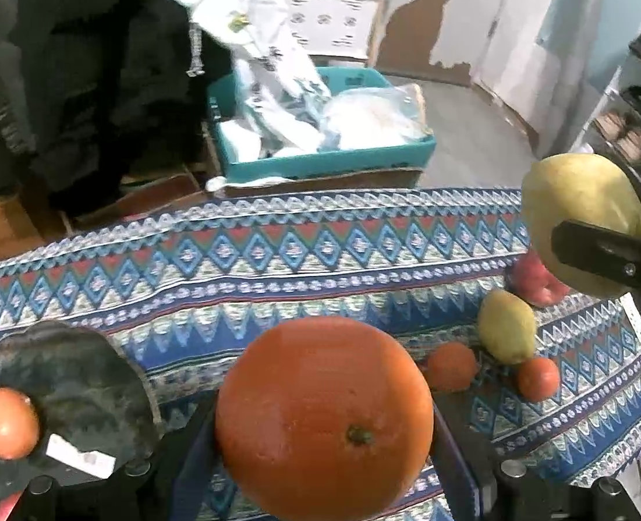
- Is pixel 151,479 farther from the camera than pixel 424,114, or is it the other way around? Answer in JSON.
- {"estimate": "pixel 424,114"}
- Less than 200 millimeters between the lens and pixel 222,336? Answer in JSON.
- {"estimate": false}
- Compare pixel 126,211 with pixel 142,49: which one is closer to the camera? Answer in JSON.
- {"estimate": "pixel 142,49"}
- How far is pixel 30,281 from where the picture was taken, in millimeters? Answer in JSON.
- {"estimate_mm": 296}
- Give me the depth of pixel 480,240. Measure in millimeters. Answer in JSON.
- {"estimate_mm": 428}
